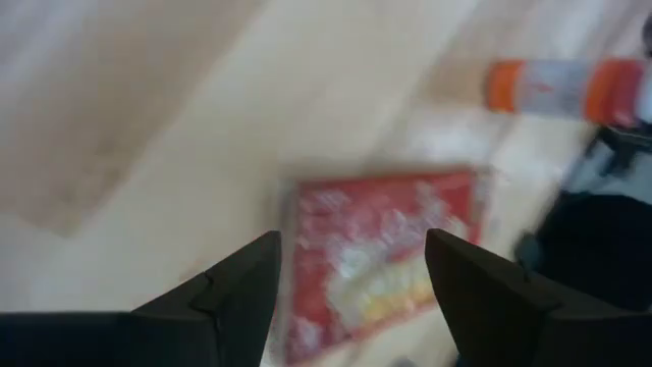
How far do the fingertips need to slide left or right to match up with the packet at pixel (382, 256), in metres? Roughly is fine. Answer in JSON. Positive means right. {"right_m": 0.02}
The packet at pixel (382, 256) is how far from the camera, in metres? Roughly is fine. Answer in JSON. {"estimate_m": 0.19}
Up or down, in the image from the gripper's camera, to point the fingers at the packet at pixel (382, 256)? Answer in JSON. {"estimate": "down"}
